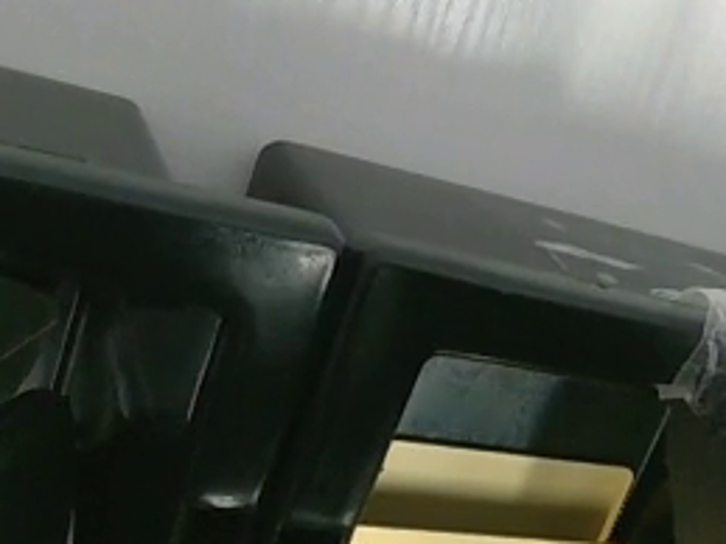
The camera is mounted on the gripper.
1. i need the depth for the point at (357, 340)
A. 16.4 cm B. 11.6 cm C. 32.9 cm D. 23.2 cm
B
2. Compute the norm of the vector from the point at (668, 211) to the point at (447, 301).
A. 36.1 cm B. 19.5 cm C. 10.6 cm D. 5.7 cm
C
3. Estimate how far the point at (519, 144) lies from the point at (12, 23) in the physical scene.
A. 8.8 cm B. 4.4 cm
A
4. How far are the point at (135, 99) and the point at (351, 264) from each other?
A. 7.3 cm B. 13.0 cm
A
5. Find the depth of the point at (668, 211).
A. 20.9 cm B. 43.6 cm C. 4.8 cm D. 10.0 cm
A
6. Please identify which of the point at (519, 144) and the point at (12, 23) is nearest the camera.
A. the point at (12, 23) B. the point at (519, 144)
A
7. How much distance separates the camera from the point at (135, 99)?
A. 9.0 cm B. 4.6 cm C. 17.3 cm
C
